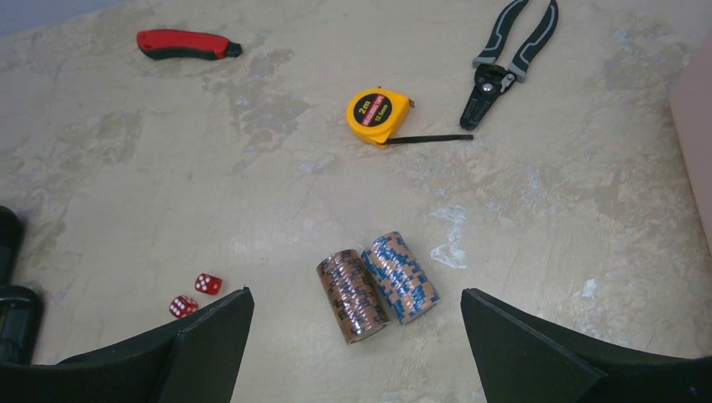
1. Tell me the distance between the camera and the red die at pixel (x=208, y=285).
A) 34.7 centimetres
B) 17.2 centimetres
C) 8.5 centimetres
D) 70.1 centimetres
A) 34.7 centimetres
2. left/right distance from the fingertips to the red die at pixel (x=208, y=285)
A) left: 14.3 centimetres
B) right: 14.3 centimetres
A) left: 14.3 centimetres
